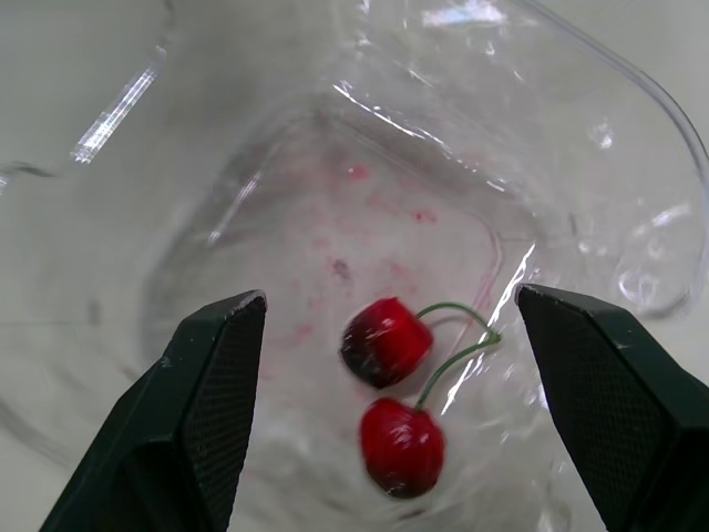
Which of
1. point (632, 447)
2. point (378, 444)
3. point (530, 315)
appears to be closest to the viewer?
point (632, 447)

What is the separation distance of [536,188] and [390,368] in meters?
0.10

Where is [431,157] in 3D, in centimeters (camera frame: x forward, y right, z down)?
(18.2, 3.1, -4.6)

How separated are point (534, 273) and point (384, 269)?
60 millimetres

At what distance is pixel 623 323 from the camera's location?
0.07m

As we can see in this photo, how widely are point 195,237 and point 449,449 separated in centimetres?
12.7

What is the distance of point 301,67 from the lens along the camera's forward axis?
18.2cm

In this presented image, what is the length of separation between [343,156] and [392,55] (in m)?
0.05

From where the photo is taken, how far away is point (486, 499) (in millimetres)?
158

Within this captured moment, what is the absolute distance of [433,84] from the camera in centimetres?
18.2

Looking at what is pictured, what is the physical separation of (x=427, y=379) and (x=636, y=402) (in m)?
0.11

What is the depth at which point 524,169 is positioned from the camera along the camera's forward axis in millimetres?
179

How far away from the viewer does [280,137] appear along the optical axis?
0.18 meters

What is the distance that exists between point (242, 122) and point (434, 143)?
8.0 cm

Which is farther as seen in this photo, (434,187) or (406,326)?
(434,187)

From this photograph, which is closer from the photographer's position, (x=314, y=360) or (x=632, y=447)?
(x=632, y=447)

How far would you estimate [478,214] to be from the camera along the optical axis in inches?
7.10

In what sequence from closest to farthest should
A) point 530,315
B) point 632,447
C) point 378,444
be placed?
point 632,447 → point 530,315 → point 378,444

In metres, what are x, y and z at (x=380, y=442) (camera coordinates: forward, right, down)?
(0.147, 0.008, 0.059)

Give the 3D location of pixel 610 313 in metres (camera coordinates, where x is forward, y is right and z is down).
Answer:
(0.075, 0.044, 0.008)

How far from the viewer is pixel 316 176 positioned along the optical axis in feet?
0.59

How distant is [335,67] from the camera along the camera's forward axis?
0.18 metres
